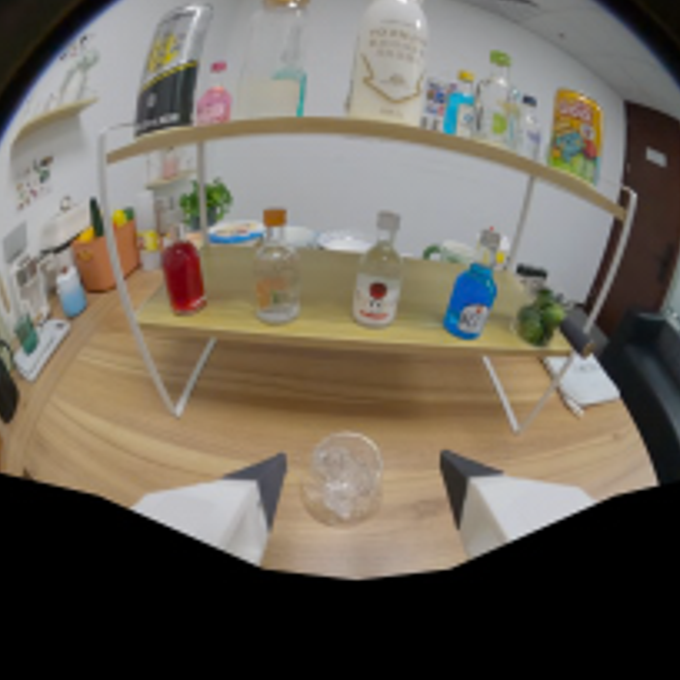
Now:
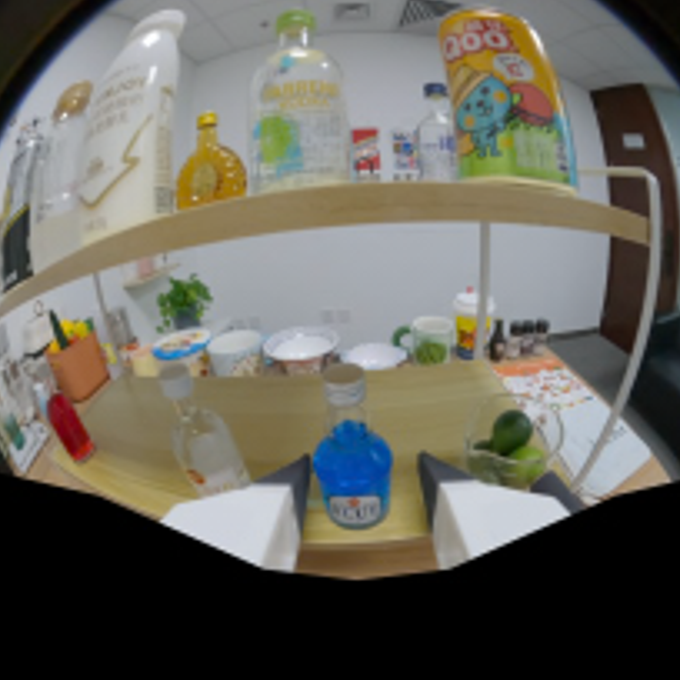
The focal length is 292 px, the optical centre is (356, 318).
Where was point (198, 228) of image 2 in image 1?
[486, 151]
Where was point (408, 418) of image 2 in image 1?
hidden
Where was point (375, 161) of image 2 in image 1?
hidden
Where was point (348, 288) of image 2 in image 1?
[360, 211]
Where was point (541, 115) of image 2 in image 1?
[591, 154]
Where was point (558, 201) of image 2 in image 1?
[589, 189]
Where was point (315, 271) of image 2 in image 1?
[330, 190]
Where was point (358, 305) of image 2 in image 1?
[366, 228]
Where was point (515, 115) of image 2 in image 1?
[581, 151]
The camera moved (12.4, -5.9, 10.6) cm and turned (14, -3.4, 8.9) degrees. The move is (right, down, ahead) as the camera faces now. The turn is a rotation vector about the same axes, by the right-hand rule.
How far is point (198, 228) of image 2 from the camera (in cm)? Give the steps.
Same point in image 1: (486, 151)
Lens distortion: too large to triangulate
Depth ≈ 6.8 cm
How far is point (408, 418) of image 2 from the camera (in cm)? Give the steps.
Same point in image 1: hidden, so can't triangulate
Depth ≈ 23.3 cm
